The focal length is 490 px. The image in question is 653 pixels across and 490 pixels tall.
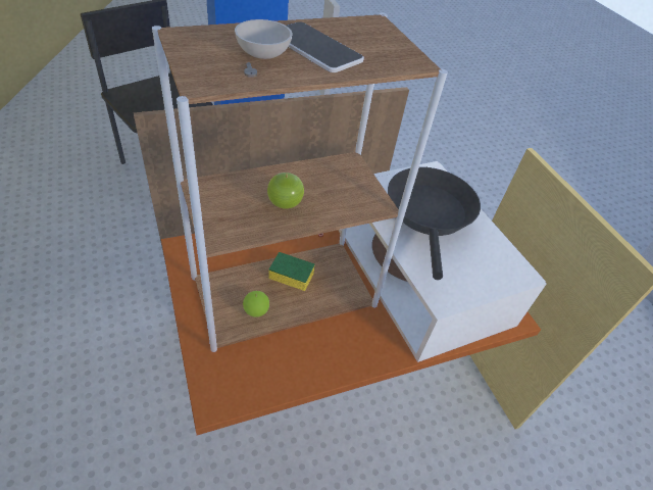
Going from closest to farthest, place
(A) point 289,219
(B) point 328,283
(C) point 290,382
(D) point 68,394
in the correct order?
(A) point 289,219, (C) point 290,382, (B) point 328,283, (D) point 68,394

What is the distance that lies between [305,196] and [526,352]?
4.012ft

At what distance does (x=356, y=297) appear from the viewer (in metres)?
1.259

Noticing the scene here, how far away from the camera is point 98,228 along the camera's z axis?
2475 millimetres

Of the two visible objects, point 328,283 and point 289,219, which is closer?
point 289,219

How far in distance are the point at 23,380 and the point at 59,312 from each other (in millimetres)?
321

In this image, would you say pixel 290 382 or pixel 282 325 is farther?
pixel 282 325

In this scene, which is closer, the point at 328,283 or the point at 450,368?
the point at 328,283

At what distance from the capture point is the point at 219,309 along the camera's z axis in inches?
46.87

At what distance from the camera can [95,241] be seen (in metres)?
2.414

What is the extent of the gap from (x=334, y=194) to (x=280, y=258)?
304 millimetres

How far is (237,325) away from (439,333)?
0.473m

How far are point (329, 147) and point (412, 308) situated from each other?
2.452 feet

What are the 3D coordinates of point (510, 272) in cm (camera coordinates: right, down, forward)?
(43.5, 6.4, 114.7)

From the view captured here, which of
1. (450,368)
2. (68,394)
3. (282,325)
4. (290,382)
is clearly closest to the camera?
(290,382)

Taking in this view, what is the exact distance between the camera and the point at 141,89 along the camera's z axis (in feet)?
8.376

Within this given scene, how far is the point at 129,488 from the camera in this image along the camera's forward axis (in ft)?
5.504

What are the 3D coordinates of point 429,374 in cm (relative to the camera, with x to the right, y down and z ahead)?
(44.4, 55.8, 210.0)

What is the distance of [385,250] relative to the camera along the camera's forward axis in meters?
1.366

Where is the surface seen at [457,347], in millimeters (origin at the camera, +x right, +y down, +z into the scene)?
(323, 253, 1196)

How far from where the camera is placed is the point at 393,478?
1790 mm

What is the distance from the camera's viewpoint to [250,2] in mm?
2133

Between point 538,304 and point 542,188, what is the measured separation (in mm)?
414
